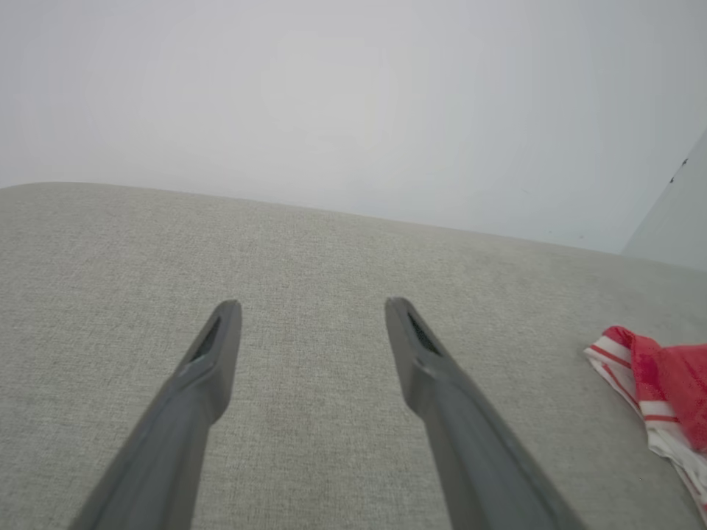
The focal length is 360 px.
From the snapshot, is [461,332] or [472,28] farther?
[472,28]

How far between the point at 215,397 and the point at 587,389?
278mm

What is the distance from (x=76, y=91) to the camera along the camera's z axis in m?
0.478

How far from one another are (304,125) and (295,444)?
1.577 feet

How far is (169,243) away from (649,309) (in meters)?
0.475

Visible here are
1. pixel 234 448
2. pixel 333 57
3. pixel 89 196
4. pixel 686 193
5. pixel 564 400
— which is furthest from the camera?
pixel 686 193

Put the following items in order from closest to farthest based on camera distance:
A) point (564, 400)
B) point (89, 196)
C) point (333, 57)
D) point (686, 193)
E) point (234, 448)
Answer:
point (234, 448)
point (564, 400)
point (89, 196)
point (333, 57)
point (686, 193)

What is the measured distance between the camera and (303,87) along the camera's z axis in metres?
0.524

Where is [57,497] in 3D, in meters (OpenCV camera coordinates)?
(-0.132, 0.106, 0.149)

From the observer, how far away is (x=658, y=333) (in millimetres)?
352

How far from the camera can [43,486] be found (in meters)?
0.150

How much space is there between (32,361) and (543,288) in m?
0.417

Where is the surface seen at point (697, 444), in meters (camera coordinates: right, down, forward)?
(0.203, 0.106, 0.227)

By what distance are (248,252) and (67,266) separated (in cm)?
14.6

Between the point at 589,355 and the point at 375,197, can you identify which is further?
the point at 375,197

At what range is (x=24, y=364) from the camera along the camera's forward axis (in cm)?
19.4

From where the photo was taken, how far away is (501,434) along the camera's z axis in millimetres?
67

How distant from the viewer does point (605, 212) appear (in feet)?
2.373

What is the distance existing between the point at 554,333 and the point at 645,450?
0.322ft

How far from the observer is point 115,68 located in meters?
0.470

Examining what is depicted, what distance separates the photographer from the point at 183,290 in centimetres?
26.9

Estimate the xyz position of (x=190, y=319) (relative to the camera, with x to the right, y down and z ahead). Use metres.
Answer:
(-0.114, 0.038, 0.245)

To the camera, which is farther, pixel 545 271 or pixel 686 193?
pixel 686 193
